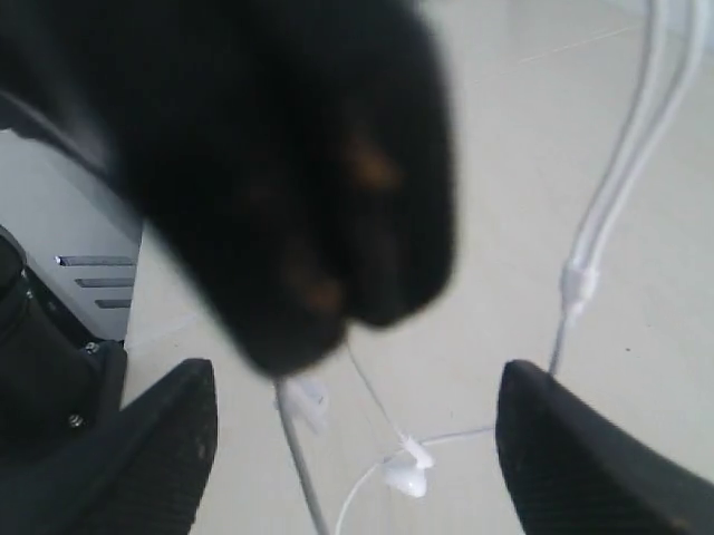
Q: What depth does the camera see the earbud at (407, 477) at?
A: The camera is 35.9 cm from the earbud at (407, 477).
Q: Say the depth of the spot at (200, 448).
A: The camera is 10.9 cm from the spot at (200, 448).
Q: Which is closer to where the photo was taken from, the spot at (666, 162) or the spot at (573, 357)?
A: The spot at (573, 357) is nearer the lens.
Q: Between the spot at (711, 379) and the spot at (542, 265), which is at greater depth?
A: The spot at (542, 265) is deeper.
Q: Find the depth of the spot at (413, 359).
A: Depth: 43.1 cm.
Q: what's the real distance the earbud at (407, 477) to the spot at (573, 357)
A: About 14.8 cm.
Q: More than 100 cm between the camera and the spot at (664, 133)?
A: nope
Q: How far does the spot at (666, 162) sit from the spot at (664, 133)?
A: My estimate is 5.3 cm.
